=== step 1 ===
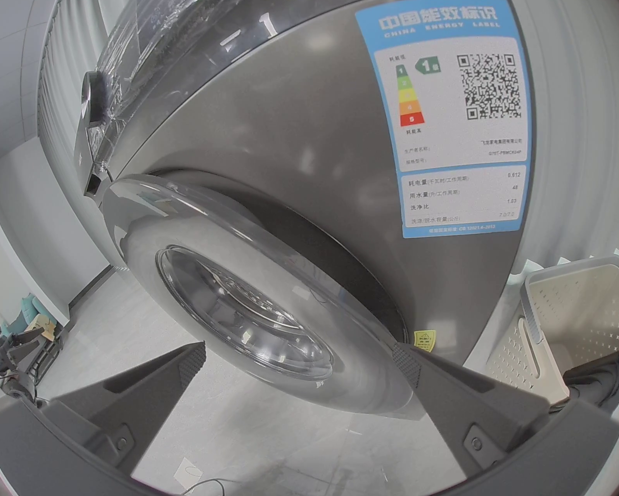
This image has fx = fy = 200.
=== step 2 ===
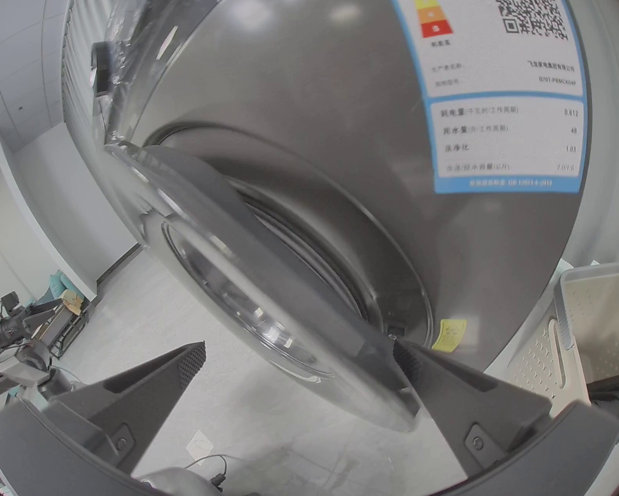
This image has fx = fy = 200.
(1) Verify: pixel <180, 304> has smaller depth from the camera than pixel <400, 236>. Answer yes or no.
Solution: No.
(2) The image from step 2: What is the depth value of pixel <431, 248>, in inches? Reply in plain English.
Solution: The depth of pixel <431, 248> is 3.8 inches.
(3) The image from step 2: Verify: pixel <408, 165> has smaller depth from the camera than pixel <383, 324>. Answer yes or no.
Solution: Yes.
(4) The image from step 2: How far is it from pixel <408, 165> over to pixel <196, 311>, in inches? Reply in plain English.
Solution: A straight line from pixel <408, 165> to pixel <196, 311> would be 49.7 inches long.
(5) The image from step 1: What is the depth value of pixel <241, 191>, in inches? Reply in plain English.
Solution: Looking through the camera, pixel <241, 191> is about 5.0 inches away.
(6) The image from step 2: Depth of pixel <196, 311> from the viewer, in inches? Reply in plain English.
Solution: The camera is separated from pixel <196, 311> by 41.2 inches.
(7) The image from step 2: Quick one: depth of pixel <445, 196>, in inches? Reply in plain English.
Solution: Pixel <445, 196> sits 3.0 inches from the camera.
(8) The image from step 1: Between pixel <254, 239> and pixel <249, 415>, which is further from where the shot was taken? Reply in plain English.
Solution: Of the pair pixel <249, 415> and pixel <254, 239>, the one farther out is pixel <249, 415>.
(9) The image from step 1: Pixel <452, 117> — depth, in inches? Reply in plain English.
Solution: The distance from the camera to pixel <452, 117> comes out to 2.5 inches.
